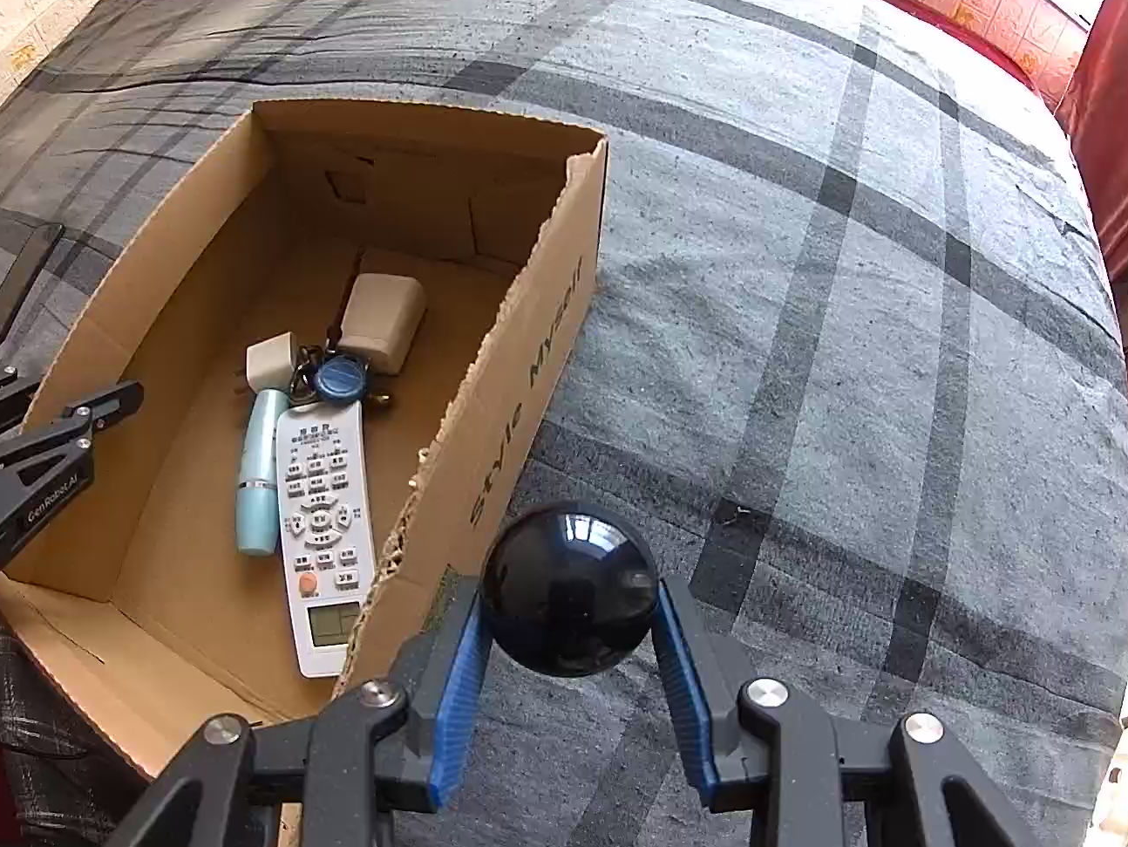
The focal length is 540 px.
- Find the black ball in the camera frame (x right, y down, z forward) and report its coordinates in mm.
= [-1, 26, 101]
